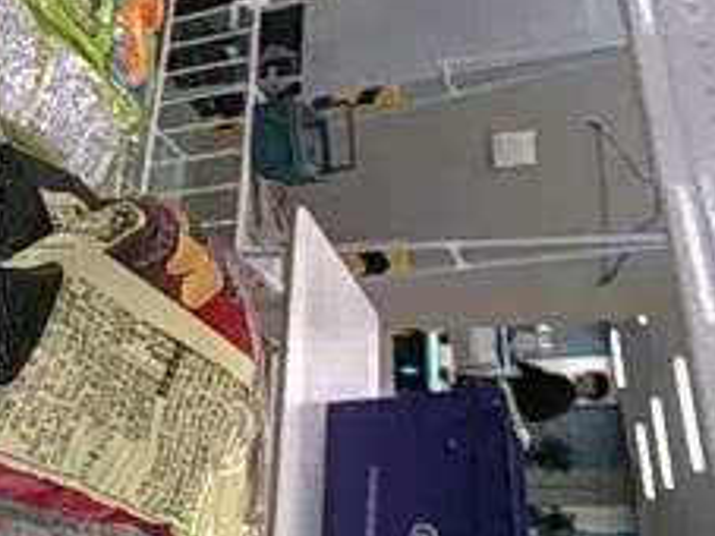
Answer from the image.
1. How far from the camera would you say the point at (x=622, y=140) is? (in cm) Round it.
219 cm
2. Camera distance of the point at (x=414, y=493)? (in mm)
1155 mm
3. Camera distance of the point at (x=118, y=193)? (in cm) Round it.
43 cm
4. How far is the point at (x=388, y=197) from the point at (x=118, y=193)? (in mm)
1931 mm
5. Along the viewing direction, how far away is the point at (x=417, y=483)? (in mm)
1161 mm
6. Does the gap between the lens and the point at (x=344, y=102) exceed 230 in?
no
